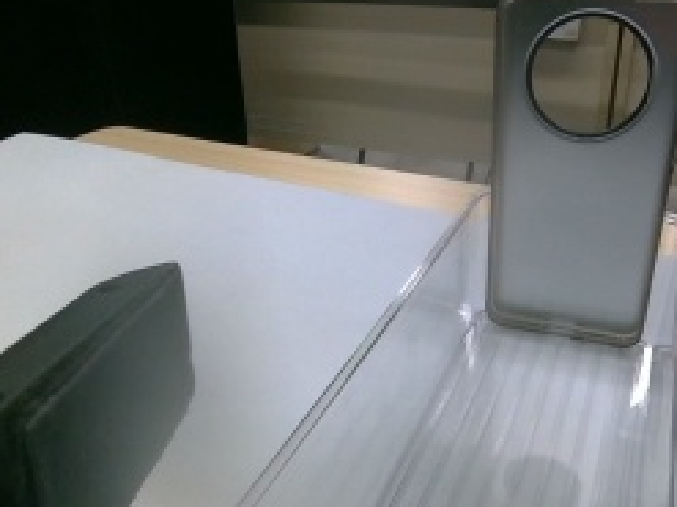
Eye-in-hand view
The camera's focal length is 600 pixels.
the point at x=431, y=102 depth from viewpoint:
1567 millimeters
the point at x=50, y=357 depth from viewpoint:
70 millimeters
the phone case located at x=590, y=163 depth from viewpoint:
252 millimeters
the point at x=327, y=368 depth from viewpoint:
297 millimeters
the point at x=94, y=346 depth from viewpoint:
73 millimeters
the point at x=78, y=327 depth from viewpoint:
76 millimeters
